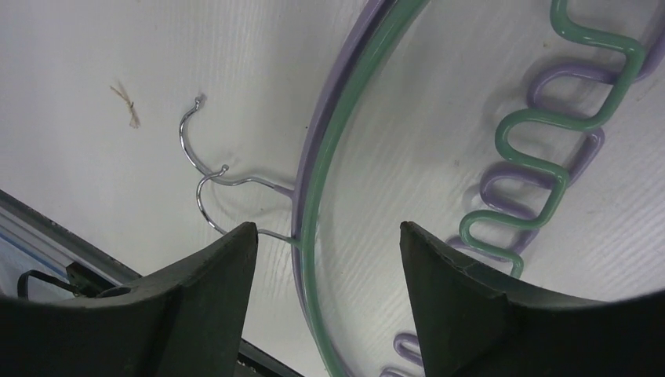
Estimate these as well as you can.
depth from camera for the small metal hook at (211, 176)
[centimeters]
approx. 22.0 centimetres
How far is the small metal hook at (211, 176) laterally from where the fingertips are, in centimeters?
left 7.6 centimetres
